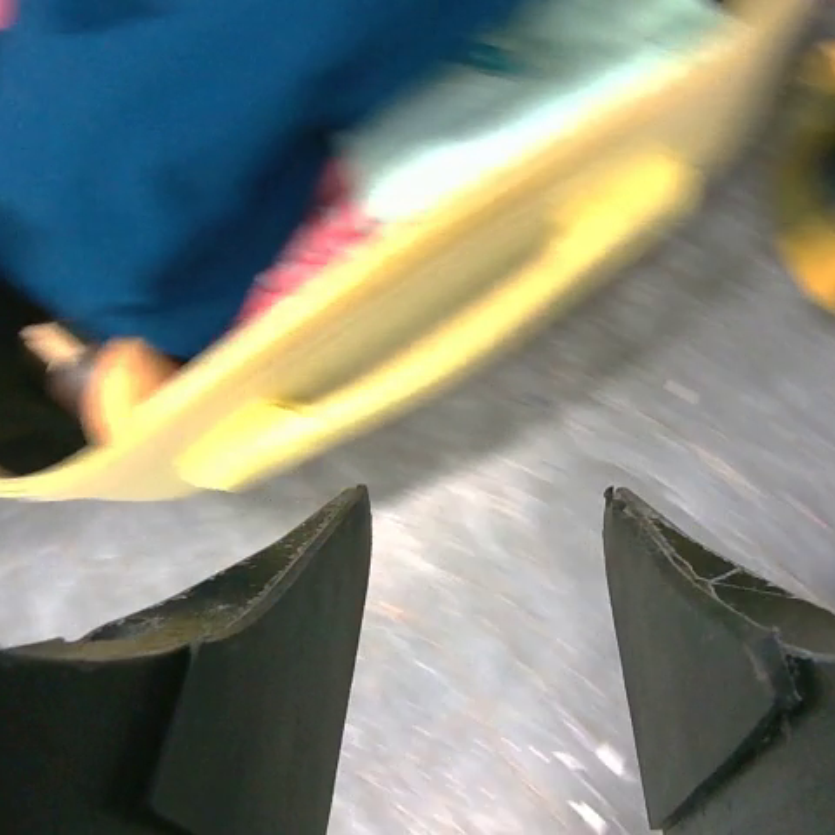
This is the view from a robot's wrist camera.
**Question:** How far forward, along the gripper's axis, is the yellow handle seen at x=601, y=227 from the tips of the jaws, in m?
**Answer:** Around 0.125m

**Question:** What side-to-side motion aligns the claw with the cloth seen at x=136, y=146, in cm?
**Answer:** Left 10.5cm

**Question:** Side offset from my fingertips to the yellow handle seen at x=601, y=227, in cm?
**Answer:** Right 4.1cm

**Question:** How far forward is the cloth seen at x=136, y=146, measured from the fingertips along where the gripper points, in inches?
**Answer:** Around 4.4in

